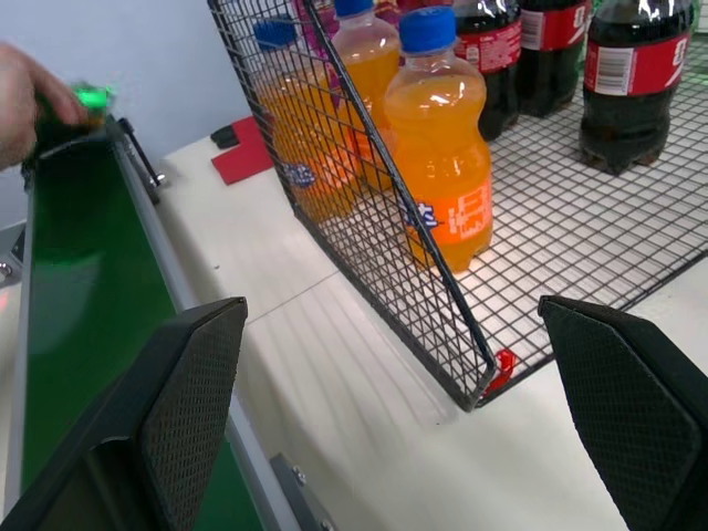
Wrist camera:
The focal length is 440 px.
how far is the point at x=503, y=216 from the point at x=653, y=166 in real life
A. 2.3 inches B. 4.8 inches
B

Need to know if the point at x=653, y=166 is further from the camera than the point at x=75, y=159.
A. No B. Yes
A

Which lies at the greater depth: the point at x=218, y=375 or the point at x=285, y=229?
A. the point at x=218, y=375 B. the point at x=285, y=229
B

Which one is more distant from the lens: the point at x=503, y=216 or the point at x=458, y=389?
A. the point at x=458, y=389 B. the point at x=503, y=216
B

What's the camera's distance to the point at x=224, y=272?
A. 14.4 inches B. 45.1 inches C. 25.5 inches
A

Determine the distance from the point at x=75, y=159 to the point at x=285, y=229.
A. 5.2 inches B. 10.0 inches C. 19.3 inches D. 37.1 inches
B

